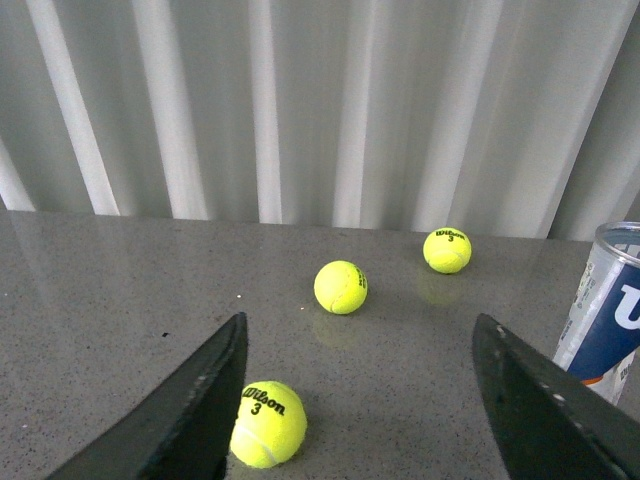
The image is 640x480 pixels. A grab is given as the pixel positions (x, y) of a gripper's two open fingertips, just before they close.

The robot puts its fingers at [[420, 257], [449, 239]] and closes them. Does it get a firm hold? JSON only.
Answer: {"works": true}

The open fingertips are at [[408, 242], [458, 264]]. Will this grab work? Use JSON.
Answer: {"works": false, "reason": "slips"}

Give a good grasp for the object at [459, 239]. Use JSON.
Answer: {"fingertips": [[423, 240], [467, 267]]}

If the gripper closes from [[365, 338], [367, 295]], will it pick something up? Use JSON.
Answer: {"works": false, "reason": "finger_hits_object"}

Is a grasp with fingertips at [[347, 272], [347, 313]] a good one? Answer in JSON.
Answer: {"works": true}

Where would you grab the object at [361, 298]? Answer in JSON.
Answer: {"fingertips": [[310, 287], [370, 293]]}

